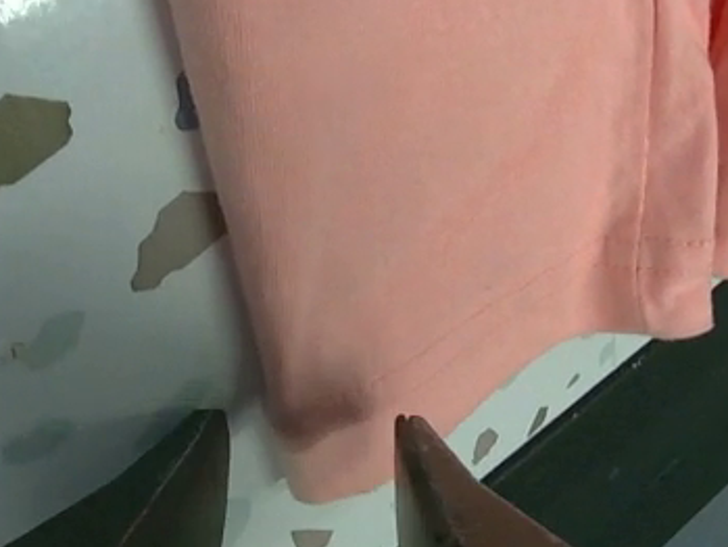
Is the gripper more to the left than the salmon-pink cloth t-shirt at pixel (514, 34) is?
yes
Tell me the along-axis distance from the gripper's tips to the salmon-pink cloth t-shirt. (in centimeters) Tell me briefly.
Roughly 4.3cm.
